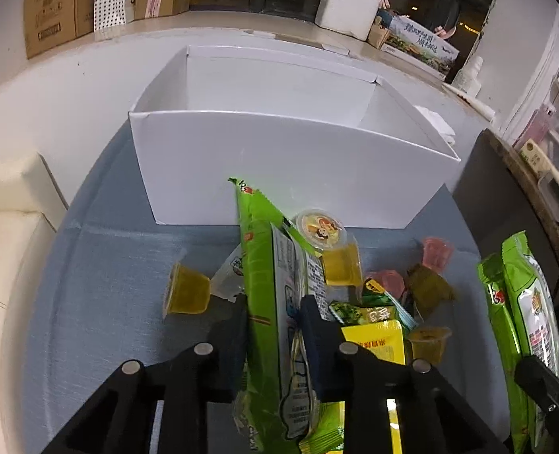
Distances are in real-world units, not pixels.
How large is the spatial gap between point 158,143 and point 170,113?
2.6 cm

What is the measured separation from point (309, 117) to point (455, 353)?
377 mm

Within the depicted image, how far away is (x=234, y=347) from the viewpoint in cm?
7.7

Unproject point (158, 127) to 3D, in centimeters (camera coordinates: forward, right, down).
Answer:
(13.1, -7.6, -6.3)

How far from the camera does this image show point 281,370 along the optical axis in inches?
3.55

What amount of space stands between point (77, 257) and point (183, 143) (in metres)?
0.155

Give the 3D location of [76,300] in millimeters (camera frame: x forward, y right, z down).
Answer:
(151, -176, 61)

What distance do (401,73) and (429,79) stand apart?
0.218 m

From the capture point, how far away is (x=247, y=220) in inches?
4.76

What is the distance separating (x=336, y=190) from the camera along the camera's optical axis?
0.675 feet

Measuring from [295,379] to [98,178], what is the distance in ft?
0.957

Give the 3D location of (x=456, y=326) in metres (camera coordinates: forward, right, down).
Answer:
(0.212, 0.208, 0.112)

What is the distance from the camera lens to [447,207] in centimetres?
34.0

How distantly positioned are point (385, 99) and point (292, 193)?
0.234 m

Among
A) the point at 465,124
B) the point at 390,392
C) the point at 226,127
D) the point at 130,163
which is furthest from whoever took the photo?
the point at 465,124

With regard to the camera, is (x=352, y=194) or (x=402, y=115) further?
(x=402, y=115)

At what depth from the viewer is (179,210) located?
7.90 inches

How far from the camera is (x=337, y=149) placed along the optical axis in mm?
168

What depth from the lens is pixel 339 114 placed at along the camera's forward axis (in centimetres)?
35.0

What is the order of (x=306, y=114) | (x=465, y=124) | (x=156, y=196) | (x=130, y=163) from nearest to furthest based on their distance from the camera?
(x=156, y=196) < (x=130, y=163) < (x=306, y=114) < (x=465, y=124)

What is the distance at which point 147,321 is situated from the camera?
0.161 metres

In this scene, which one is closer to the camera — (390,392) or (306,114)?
(390,392)

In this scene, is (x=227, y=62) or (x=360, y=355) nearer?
(x=360, y=355)
